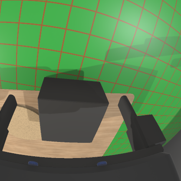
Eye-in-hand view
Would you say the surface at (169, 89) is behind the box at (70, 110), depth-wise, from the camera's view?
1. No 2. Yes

2

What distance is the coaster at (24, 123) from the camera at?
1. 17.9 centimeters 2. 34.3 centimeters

1

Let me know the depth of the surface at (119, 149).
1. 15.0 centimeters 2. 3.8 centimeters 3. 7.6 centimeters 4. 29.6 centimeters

4

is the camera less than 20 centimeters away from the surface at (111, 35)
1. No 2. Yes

2

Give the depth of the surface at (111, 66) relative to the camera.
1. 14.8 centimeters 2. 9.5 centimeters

1

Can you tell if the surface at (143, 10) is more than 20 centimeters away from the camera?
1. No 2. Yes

1

